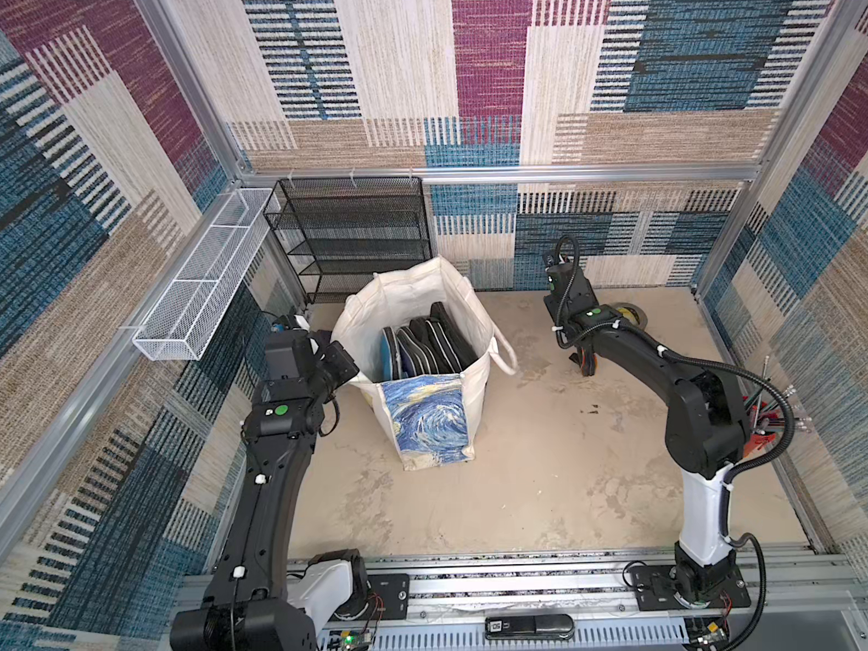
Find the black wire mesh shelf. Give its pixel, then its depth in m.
(336, 232), 1.102 m
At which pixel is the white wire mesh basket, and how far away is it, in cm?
(182, 324), 71.7 cm
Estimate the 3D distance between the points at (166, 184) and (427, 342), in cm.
55.6
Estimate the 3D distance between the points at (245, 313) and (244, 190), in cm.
28.0
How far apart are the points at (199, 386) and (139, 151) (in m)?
0.428
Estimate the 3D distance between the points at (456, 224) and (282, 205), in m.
0.415
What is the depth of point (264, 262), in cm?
108.3
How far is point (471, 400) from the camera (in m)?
0.799
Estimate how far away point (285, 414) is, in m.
0.527
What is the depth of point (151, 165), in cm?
71.6
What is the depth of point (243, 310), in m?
0.984
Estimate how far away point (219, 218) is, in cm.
84.2
